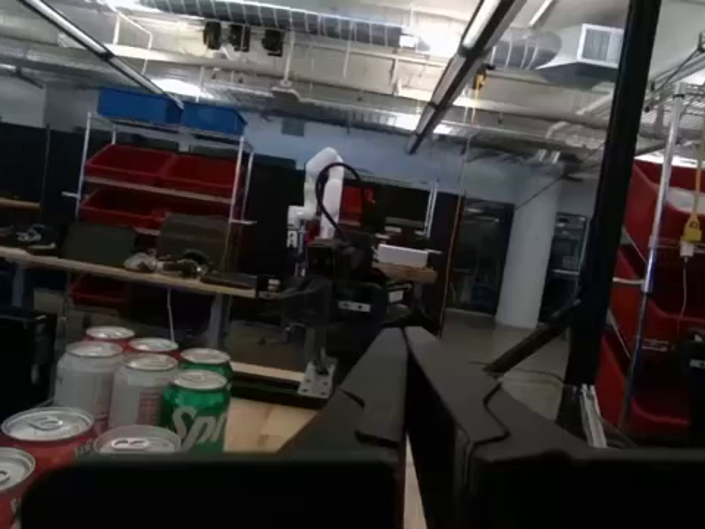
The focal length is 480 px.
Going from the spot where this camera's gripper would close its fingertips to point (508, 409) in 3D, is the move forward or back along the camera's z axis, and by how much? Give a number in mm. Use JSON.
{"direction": "back", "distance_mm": 42}

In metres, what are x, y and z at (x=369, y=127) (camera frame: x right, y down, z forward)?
(0.152, -1.235, 4.289)

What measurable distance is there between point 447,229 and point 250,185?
176.1 centimetres

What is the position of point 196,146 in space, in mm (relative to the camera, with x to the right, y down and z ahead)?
(-1215, -918, 3696)

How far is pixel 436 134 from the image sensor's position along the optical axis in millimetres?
4297

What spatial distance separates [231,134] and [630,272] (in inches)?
116.67

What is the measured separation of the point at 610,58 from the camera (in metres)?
2.89

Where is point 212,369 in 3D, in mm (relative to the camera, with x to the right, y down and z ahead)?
(-151, 113, 511)

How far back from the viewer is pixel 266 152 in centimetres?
426.7

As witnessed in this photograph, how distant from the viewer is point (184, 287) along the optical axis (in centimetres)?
247.7

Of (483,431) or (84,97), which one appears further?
(84,97)

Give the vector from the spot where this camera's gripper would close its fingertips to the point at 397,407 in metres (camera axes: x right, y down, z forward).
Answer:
(-0.004, 0.001, -0.041)

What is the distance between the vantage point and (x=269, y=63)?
373.5cm

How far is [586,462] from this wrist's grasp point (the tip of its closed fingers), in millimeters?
74

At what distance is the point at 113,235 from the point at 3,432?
8.778 feet

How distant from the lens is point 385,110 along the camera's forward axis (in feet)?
13.61

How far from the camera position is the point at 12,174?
3.70 meters

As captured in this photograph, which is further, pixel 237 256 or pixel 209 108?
pixel 209 108

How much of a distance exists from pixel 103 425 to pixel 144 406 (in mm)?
56

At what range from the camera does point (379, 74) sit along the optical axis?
3.78m

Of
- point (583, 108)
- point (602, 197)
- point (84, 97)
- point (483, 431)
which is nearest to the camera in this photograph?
point (483, 431)

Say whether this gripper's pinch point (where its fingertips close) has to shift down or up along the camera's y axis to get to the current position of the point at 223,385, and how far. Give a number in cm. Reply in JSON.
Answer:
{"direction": "down", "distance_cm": 9.9}

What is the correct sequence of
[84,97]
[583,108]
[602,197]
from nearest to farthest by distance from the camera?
[602,197] → [583,108] → [84,97]

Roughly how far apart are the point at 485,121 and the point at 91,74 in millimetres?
3381

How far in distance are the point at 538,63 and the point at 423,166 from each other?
1.44 meters

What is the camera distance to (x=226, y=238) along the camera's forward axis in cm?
310.8

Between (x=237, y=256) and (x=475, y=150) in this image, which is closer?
(x=237, y=256)
